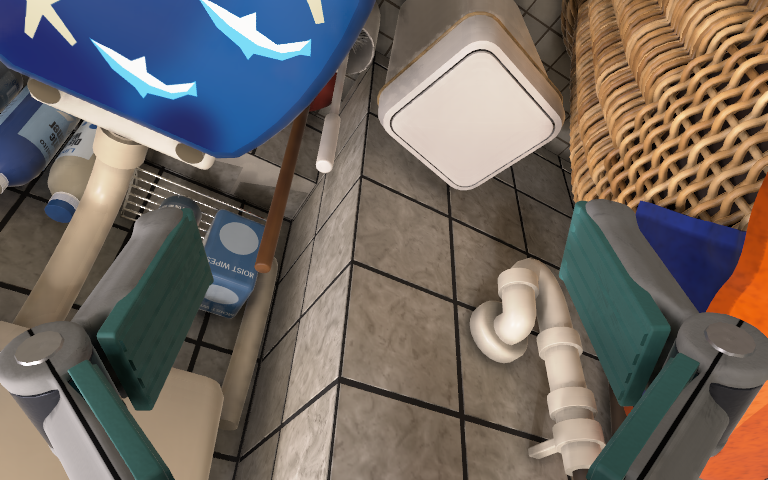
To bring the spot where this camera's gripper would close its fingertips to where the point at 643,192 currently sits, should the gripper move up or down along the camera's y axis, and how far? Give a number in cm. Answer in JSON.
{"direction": "up", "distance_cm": 4.1}

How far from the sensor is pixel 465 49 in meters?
0.59

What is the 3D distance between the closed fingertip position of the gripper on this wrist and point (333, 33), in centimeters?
37.2

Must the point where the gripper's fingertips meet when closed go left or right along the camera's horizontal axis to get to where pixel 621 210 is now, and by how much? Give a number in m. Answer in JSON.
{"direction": "right", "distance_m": 0.057}

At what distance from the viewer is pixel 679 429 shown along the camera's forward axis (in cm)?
7.7

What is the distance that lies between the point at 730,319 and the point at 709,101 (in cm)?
37.8

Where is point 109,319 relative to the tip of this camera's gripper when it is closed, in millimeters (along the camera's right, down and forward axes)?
(-53, 15, -38)

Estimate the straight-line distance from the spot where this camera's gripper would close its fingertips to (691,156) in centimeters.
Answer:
35.3

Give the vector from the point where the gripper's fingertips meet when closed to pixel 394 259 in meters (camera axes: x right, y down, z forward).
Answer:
(0.013, 0.025, 0.509)

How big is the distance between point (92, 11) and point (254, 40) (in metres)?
0.14

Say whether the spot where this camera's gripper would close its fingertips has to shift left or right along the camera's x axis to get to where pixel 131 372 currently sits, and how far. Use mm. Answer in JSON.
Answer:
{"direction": "left", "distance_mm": 50}

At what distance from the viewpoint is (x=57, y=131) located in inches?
29.62

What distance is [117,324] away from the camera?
0.10m

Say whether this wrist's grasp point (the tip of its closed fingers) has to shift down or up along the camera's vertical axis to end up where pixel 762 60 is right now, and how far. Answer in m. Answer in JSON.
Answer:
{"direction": "up", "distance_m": 0.130}

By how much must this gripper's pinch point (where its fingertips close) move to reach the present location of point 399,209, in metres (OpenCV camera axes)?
(0.022, -0.042, 0.571)

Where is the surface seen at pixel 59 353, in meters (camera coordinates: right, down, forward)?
(-0.058, 0.020, 0.090)

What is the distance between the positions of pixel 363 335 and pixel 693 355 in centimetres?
47.8

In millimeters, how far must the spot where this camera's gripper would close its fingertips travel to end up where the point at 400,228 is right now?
550

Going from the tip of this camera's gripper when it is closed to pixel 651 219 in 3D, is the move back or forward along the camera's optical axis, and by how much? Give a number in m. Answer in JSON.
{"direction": "forward", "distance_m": 0.275}

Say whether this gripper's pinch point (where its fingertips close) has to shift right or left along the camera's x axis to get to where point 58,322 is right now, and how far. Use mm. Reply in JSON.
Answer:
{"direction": "left", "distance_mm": 62}
